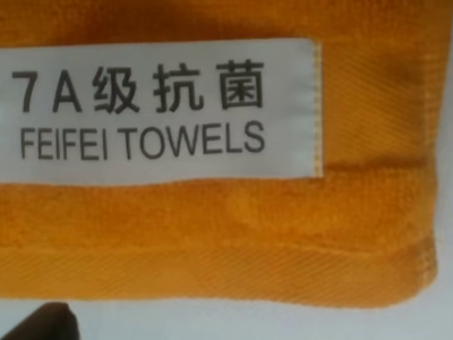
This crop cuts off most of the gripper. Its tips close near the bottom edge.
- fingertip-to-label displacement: left: 3.1 centimeters, up: 2.8 centimeters, forward: 3.8 centimeters
